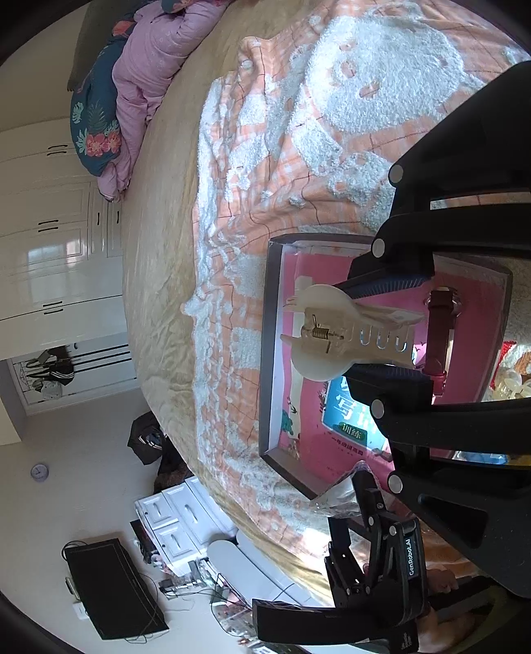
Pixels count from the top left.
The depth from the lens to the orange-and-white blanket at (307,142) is 0.22 m.
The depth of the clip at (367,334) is 0.09 m.
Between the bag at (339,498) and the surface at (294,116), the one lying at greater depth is the surface at (294,116).
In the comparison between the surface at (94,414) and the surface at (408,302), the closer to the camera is the surface at (408,302).
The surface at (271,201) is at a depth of 0.25 m.
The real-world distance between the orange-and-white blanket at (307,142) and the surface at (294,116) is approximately 0.04 m.
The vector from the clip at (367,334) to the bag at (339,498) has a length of 0.16 m.
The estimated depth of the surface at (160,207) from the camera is 0.64 m.
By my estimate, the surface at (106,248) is 1.99 m from the camera.
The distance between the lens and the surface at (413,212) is 0.06 m.
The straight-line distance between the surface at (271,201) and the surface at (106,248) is 2.44 m.
